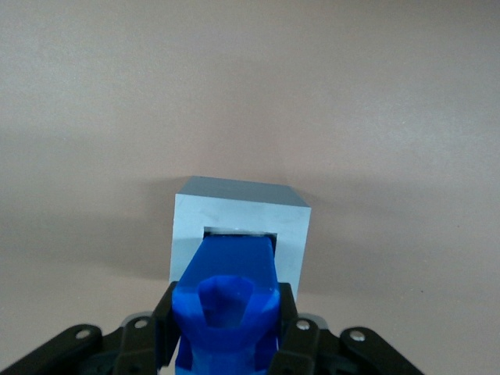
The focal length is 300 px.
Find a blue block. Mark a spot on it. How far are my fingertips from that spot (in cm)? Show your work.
Where the fingertips would meet: at (234, 291), depth: about 15.5 cm
Blue block: at (226, 293), depth: about 14.0 cm
Ahead = object depth - fingertip depth = 14.0 - 15.5 = -1.5 cm
Right of the fingertips: about -0.3 cm
Down from the fingertips: about -0.4 cm
Straight-line distance = sqrt(ahead^2 + right^2 + down^2) = sqrt((-1.5)^2 + (-0.3)^2 + (-0.4)^2) = 1.6 cm
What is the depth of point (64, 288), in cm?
28.2
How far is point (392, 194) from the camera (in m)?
0.291
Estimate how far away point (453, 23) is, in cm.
26.6
